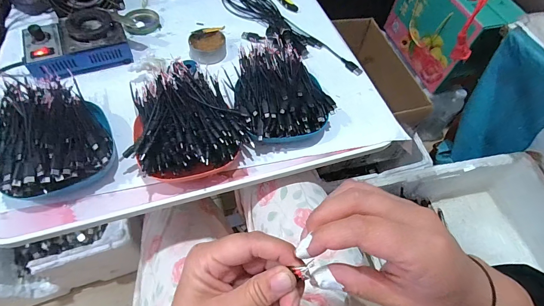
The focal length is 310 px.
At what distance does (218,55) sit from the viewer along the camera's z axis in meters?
0.541

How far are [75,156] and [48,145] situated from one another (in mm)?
32

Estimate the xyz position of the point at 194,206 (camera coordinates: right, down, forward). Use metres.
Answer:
(-0.141, 0.096, 0.554)

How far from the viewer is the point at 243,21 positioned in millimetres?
606

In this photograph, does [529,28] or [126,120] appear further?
[529,28]

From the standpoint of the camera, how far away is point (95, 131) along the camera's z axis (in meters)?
0.401

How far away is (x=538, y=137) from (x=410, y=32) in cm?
47.7

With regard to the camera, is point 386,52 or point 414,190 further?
point 386,52

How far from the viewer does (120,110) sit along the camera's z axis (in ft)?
1.562

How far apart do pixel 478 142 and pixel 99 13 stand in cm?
87.4

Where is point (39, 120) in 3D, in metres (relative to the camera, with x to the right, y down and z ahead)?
(-0.288, -0.040, 0.380)

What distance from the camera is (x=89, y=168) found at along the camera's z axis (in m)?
0.371

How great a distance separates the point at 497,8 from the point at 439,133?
1.307 ft

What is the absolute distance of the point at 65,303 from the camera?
2.587 ft

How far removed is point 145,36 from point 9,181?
1.119ft

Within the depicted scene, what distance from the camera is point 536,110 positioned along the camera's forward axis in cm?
63.1

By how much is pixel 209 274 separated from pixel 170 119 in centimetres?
23.9

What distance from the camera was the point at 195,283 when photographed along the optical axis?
0.684ft

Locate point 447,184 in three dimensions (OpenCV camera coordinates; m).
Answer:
(0.524, 0.093, 0.917)

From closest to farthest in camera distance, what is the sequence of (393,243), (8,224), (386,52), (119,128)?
(393,243) < (8,224) < (119,128) < (386,52)

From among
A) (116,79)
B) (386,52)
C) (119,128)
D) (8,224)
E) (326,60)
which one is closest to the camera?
(8,224)

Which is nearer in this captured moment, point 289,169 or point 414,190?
point 289,169

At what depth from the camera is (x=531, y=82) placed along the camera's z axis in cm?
61.8
